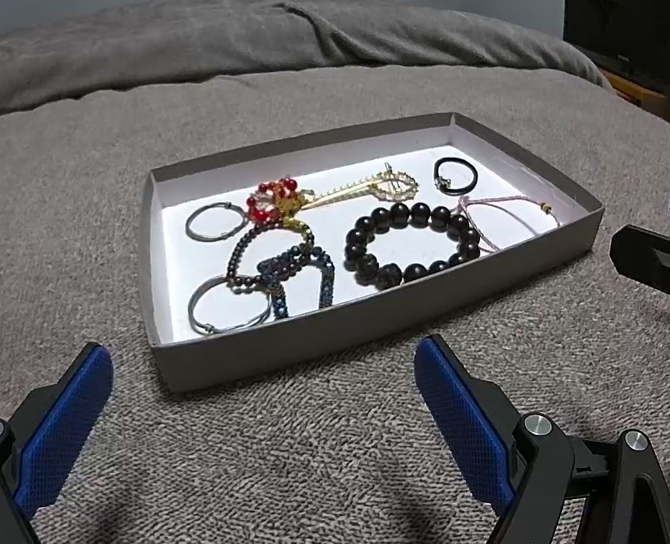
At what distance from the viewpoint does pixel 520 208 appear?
29.5 cm

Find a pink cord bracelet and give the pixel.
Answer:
(506, 212)

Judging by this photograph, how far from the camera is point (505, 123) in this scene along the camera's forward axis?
45.8 centimetres

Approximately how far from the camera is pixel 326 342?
0.605 feet

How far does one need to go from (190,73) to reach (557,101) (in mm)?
644

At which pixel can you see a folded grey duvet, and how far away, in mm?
(200, 47), 609 mm

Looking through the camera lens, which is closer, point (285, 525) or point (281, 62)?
point (285, 525)

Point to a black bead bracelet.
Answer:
(415, 244)

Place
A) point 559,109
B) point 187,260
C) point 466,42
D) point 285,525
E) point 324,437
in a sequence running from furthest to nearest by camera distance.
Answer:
point 466,42
point 559,109
point 187,260
point 324,437
point 285,525

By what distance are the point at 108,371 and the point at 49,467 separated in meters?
0.044

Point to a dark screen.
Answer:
[633,19]

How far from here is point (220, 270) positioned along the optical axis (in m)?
0.244

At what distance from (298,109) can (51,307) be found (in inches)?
15.09

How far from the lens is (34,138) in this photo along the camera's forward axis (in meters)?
0.434

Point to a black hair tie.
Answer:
(456,174)

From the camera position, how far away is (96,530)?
11.0 centimetres

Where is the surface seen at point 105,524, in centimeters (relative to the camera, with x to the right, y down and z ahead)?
(-8.1, 10.1, 11.3)

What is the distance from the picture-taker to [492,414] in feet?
0.269

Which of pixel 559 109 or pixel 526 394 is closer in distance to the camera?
pixel 526 394

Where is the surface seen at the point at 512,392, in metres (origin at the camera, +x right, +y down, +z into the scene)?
(0.086, 0.058, 0.172)

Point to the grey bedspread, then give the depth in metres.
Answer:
(4, 229), 0.264 metres

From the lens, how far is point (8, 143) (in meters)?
0.427

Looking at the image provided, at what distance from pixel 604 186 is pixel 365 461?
353mm
